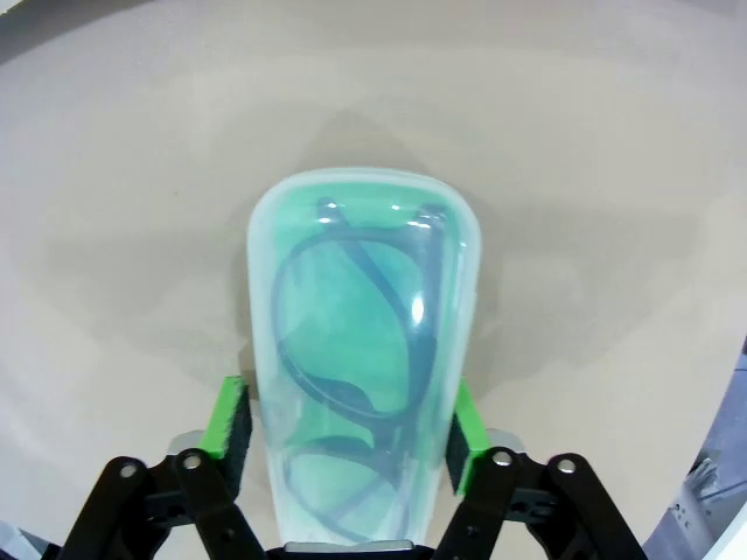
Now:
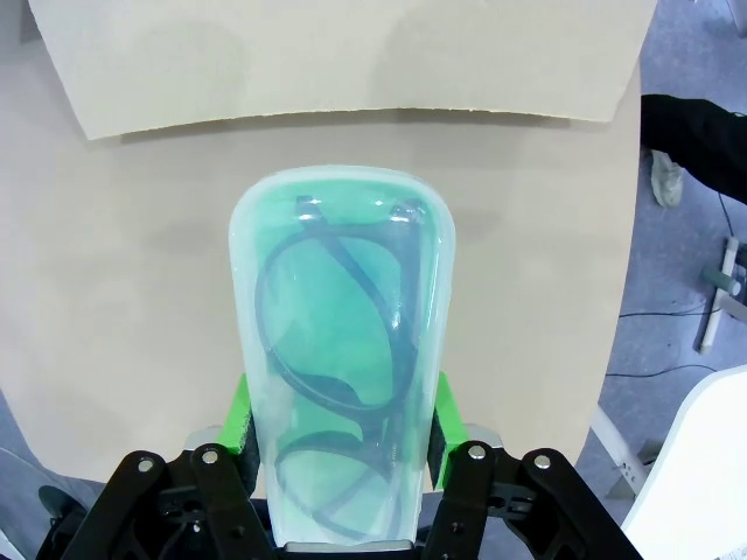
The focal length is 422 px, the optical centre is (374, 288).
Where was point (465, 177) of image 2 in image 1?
[473, 69]
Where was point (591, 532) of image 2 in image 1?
on the gripper
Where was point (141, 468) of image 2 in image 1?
on the gripper
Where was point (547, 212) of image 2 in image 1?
[649, 155]
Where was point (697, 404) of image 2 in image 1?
out of view
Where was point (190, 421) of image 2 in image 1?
[77, 484]
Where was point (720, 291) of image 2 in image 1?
out of view
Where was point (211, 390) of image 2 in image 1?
[85, 451]
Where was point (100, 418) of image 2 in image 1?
out of view
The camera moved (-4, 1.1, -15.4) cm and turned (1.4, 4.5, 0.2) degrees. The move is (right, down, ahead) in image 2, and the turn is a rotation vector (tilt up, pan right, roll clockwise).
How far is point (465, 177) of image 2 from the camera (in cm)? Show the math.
Same point in image 1: (473, 69)
Lens distortion: too large to triangulate
Estimated depth ≈ 26.7 cm
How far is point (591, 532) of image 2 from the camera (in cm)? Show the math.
Same point in image 1: it moves with the camera, so can't triangulate
Estimated depth ≈ 7.0 cm
